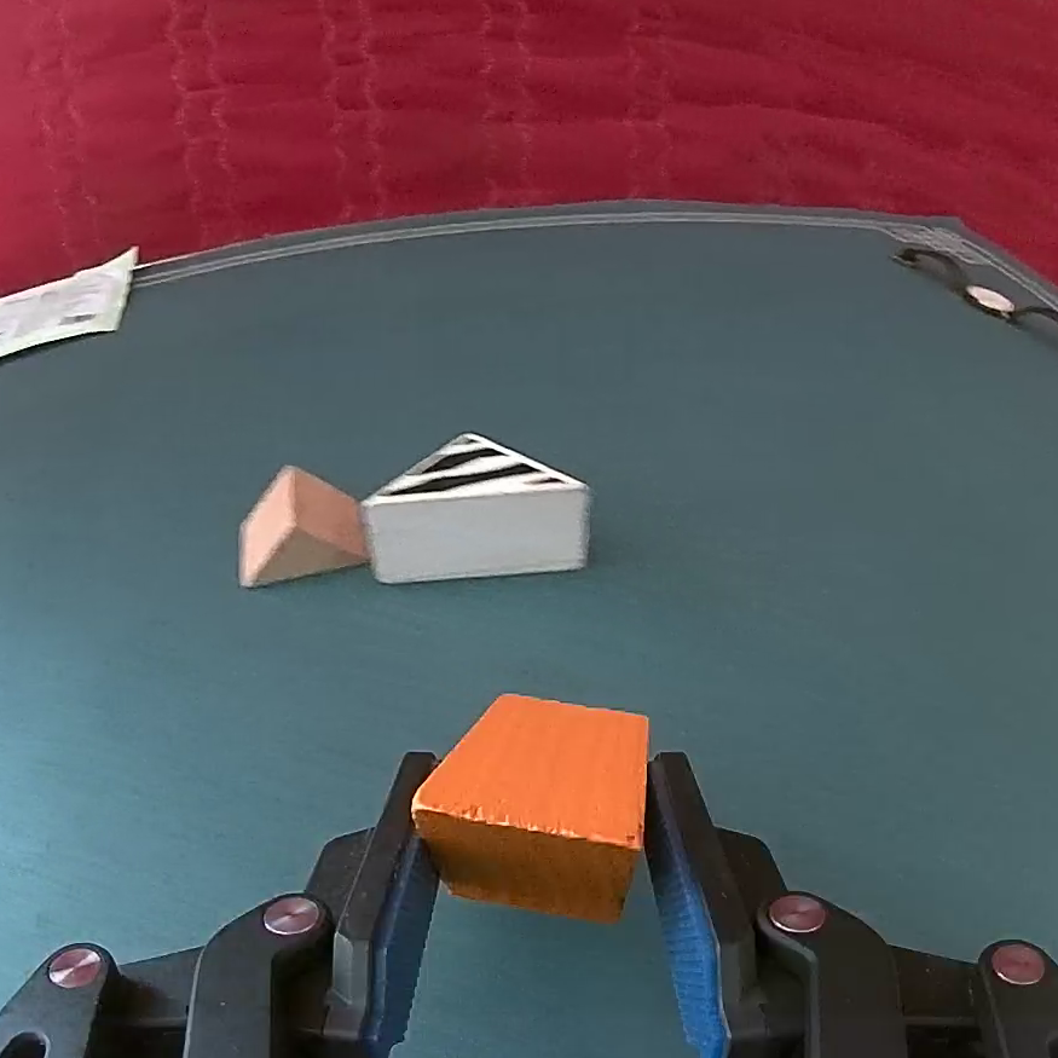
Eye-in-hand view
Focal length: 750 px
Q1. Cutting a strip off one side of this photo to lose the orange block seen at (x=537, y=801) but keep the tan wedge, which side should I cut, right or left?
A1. Right.

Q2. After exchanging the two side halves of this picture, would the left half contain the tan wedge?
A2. No.

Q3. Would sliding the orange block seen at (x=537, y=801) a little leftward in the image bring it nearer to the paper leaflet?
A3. Yes.

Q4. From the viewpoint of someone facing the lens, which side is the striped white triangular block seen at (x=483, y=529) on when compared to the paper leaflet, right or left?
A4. Left.

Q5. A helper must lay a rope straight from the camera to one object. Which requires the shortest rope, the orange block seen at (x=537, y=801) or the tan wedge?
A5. The orange block.

